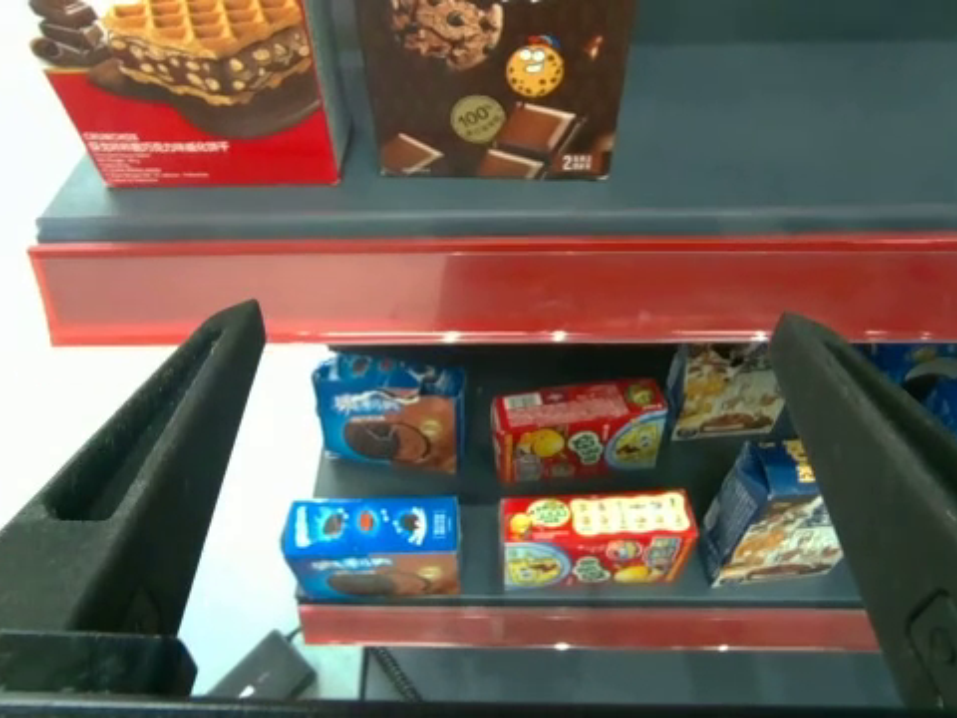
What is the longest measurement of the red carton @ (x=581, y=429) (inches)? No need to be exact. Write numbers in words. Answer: six inches
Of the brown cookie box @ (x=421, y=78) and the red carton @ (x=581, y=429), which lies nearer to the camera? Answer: the brown cookie box
